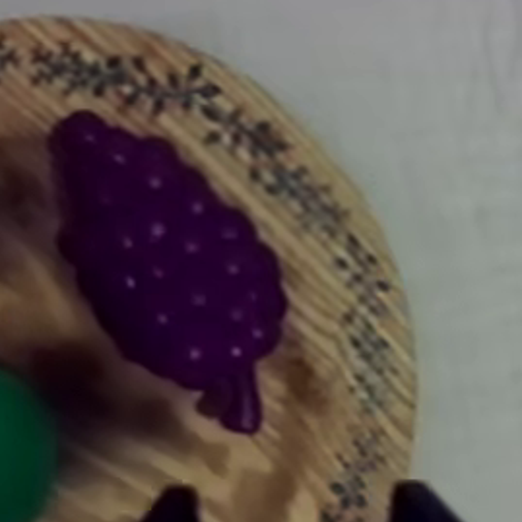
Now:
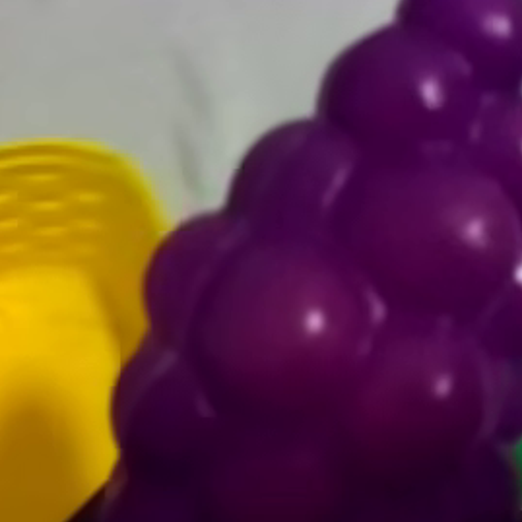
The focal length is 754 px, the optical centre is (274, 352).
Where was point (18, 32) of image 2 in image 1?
out of view
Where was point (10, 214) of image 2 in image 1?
out of view
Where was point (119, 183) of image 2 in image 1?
out of view
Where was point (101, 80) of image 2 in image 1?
out of view
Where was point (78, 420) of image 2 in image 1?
out of view
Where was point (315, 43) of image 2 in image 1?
out of view
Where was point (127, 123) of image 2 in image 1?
out of view
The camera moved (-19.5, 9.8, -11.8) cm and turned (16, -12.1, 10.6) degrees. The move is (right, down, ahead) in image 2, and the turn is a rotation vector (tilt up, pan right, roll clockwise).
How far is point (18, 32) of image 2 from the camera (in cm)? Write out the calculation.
Same point in image 1: out of view, so can't triangulate
Estimated depth ≈ 45.0 cm
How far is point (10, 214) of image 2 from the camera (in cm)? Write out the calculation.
Same point in image 1: out of view, so can't triangulate
Estimated depth ≈ 35.9 cm
